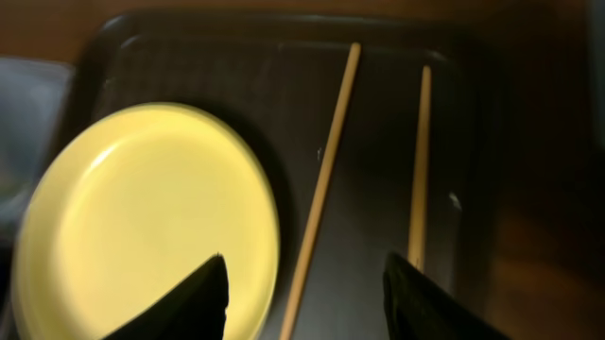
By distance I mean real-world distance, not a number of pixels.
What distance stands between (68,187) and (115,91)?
7.8 cm

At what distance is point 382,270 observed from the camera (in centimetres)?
17.6

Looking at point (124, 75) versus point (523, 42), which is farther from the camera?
point (124, 75)

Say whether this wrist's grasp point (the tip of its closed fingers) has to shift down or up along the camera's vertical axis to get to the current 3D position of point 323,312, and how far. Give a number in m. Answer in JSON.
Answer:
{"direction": "down", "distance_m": 0.049}

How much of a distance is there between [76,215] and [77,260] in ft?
0.102

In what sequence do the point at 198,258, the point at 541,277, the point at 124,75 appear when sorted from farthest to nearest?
the point at 124,75 → the point at 198,258 → the point at 541,277

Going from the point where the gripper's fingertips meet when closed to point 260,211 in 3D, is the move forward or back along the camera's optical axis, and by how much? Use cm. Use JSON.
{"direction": "forward", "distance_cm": 8.7}

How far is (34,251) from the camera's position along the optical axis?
0.683 feet

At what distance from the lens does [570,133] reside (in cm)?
16.9

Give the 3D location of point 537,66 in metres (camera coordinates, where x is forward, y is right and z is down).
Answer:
(0.178, 0.139, -0.060)

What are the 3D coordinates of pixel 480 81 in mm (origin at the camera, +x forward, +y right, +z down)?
(179, 106, -51)

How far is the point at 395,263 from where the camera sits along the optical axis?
0.283 ft

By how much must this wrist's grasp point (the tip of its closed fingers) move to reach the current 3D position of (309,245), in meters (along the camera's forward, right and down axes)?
(0.089, 0.006, 0.011)

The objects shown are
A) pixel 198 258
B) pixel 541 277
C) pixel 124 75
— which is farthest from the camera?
pixel 124 75

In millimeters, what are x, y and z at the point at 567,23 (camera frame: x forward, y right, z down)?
(178, 157, -85)

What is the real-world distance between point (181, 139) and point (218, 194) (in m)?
0.043

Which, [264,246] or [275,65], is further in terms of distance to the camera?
[275,65]

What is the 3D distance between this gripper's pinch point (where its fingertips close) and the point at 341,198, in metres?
0.097

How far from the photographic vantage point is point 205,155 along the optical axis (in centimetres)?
19.9

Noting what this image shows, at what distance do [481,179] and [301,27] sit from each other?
0.148 meters

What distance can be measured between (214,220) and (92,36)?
0.576 ft

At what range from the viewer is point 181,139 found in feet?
0.659

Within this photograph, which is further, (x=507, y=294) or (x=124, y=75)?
(x=124, y=75)

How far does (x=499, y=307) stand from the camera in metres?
0.163

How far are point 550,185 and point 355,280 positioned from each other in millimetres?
120

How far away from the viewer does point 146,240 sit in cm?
20.7

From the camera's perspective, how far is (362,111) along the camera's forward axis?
19.1 centimetres
